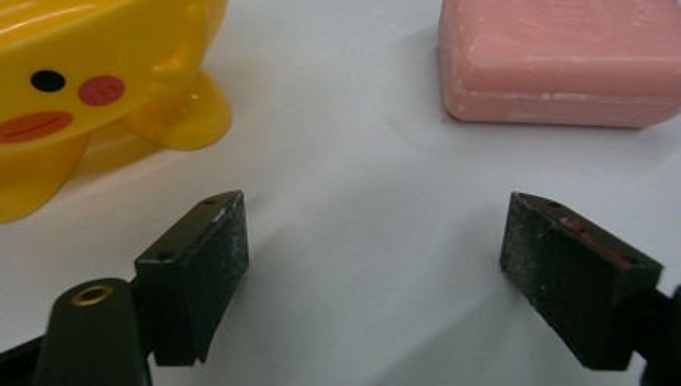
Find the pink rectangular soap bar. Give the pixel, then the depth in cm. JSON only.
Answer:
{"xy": [562, 61], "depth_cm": 10.4}

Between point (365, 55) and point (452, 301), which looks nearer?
point (452, 301)

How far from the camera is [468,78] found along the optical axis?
4.26 inches

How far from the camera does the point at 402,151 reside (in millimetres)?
121

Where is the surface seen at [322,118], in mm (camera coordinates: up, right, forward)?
(28, -7, 129)

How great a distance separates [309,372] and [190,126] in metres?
0.086

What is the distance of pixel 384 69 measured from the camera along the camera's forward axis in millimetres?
142

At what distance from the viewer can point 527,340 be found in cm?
9.1

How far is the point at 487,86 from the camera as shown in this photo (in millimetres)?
109

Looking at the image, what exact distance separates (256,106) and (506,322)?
11.0cm

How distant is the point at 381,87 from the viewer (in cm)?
13.7

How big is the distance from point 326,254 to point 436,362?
4.1cm

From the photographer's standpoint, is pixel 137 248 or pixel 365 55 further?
pixel 365 55

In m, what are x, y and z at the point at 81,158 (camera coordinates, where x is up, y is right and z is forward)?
(0.012, -0.091, 0.122)

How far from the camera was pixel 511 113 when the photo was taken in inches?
4.60

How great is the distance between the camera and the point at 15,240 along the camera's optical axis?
0.107 metres

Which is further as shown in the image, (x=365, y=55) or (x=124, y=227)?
(x=365, y=55)

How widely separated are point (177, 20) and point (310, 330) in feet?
0.276
